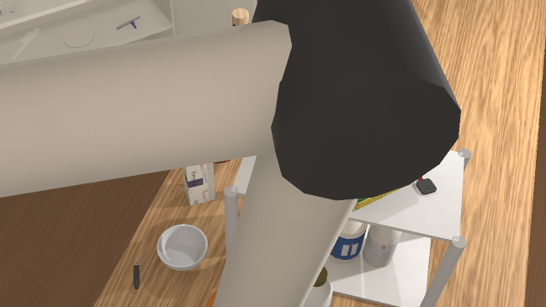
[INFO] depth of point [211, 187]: 112 centimetres.
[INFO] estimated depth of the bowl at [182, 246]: 107 centimetres.
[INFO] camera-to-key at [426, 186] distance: 91 centimetres.
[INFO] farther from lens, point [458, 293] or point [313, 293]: Point [458, 293].
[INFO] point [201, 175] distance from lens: 108 centimetres.
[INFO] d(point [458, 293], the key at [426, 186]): 25 centimetres.
